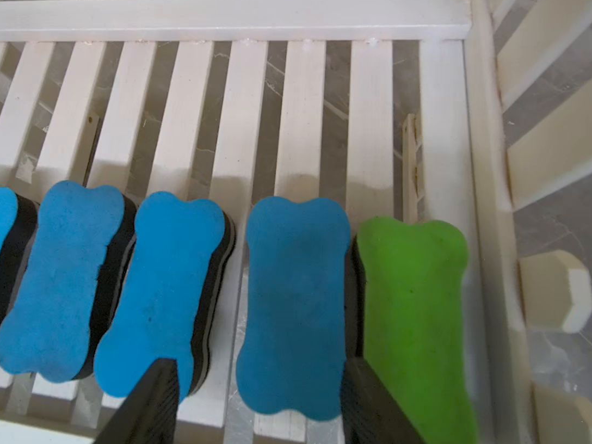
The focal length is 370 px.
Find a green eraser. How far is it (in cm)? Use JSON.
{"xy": [413, 258], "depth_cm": 12.8}
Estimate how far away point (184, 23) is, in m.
0.194
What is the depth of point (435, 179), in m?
0.156
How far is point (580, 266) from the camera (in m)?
0.105
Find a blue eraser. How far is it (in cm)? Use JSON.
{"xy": [293, 351], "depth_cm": 12.5}
